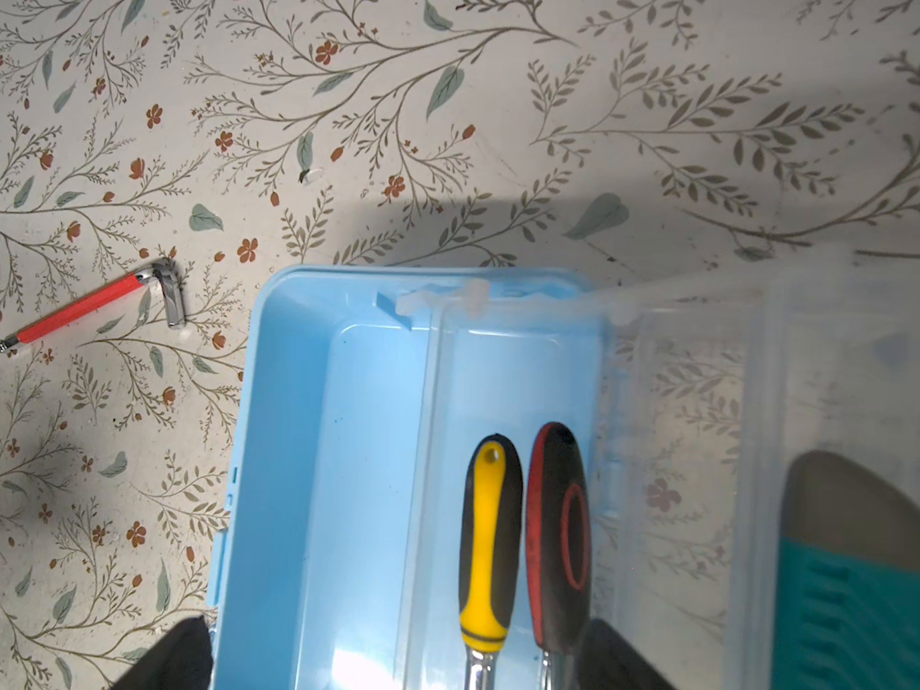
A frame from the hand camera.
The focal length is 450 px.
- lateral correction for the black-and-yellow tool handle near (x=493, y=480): right
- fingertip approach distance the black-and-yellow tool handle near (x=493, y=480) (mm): 59
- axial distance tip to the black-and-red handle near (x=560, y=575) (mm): 38
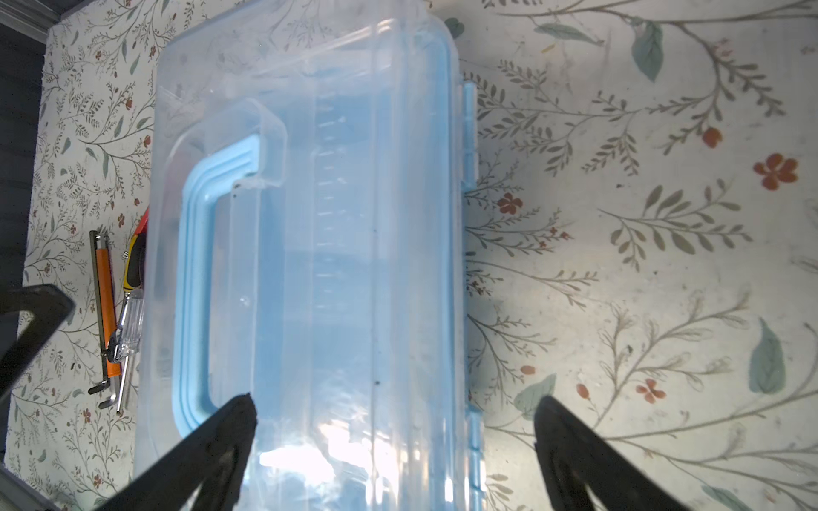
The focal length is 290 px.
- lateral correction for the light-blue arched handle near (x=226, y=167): left
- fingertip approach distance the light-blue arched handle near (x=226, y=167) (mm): 66
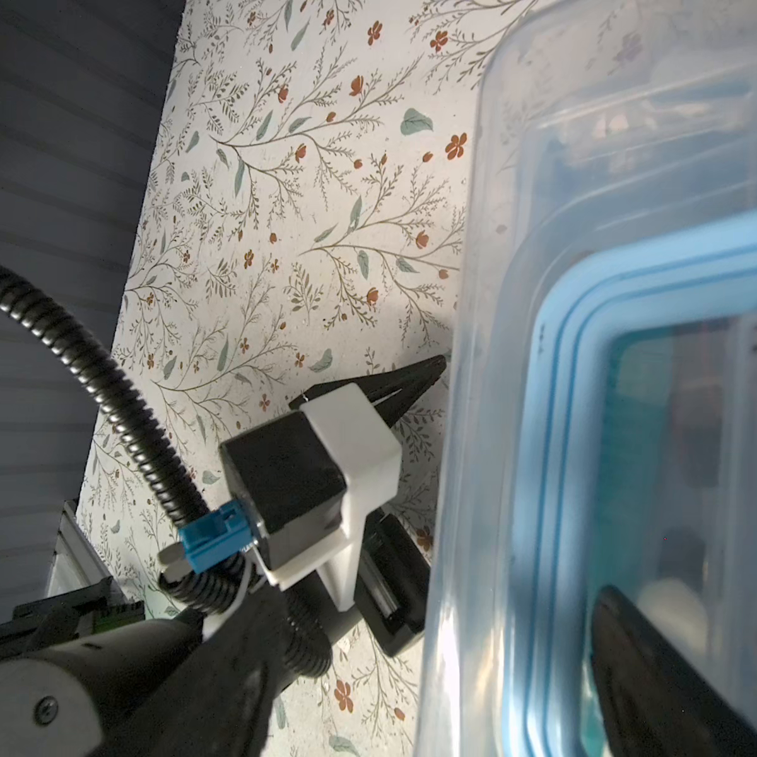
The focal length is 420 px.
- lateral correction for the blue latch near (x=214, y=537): left
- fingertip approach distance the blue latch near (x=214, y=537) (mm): 26
